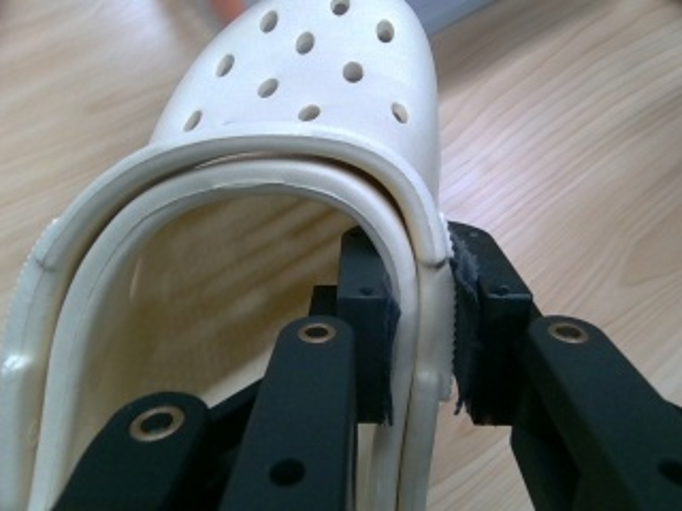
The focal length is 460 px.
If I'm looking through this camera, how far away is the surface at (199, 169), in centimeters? 8.8
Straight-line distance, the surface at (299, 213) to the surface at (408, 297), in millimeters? 123
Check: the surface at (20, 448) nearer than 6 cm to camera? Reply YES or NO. NO.
